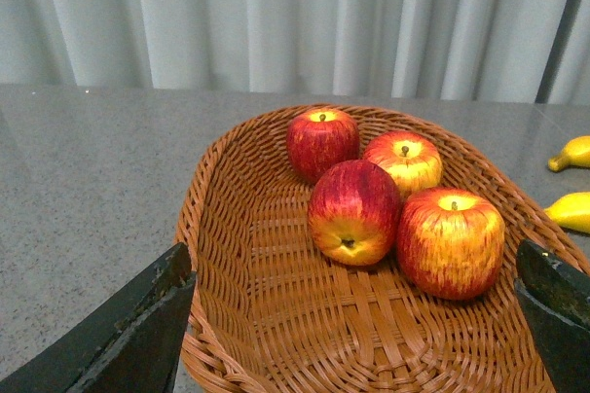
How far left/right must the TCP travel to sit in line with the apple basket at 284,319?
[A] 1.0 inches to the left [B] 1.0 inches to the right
A
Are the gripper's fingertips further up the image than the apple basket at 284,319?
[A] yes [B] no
A
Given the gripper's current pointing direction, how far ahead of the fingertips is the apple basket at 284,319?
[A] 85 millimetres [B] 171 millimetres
A
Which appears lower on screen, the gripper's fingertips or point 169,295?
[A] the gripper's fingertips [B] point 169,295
B
